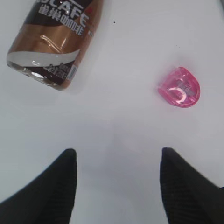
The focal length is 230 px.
**Question:** How far are the gripper fingertips from the coffee at (56, 39), in centimeters? Answer in JSON.
**Answer:** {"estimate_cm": 11}

**Question:** What's the lateral misalignment of the pink pencil sharpener at (179, 87) relative to the jaws, in centimeters? Answer in JSON. Use signs: + is right.
**Answer:** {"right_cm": 7}

**Question:** how far do the fingers have to go forward to get to the pink pencil sharpener at (179, 87)
Answer in centimeters. Answer in JSON.
**Answer:** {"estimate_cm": 13}

